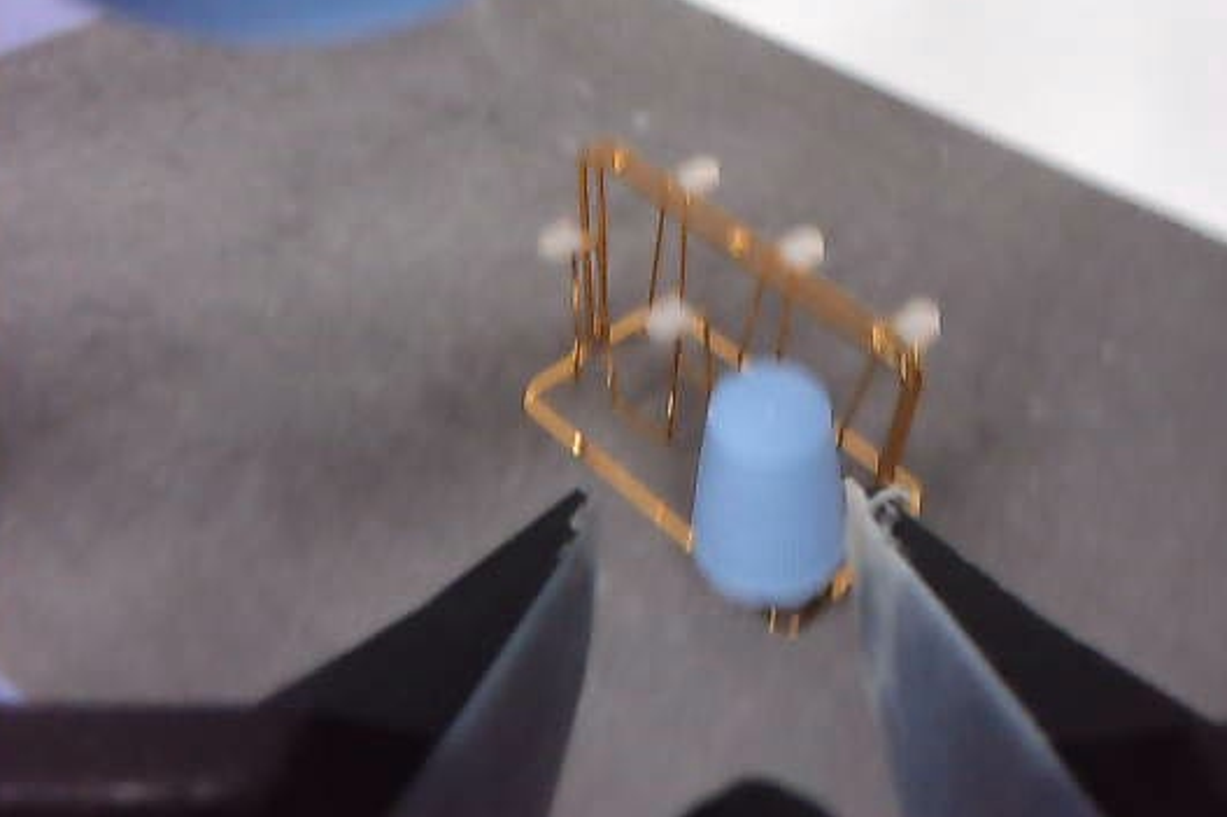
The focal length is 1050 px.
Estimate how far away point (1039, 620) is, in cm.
9.6
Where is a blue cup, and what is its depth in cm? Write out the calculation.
Pixel: (767, 496)
Endpoints: (769, 364), (769, 606)
Span in pixels = 606 − 364 = 242 px
Real span ≈ 11.6 cm
Depth = focal length × real span / span in pixels = 1050 × 11.6 / 242 = 50.3 cm
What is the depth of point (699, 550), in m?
0.514
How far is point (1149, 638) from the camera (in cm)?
57.3
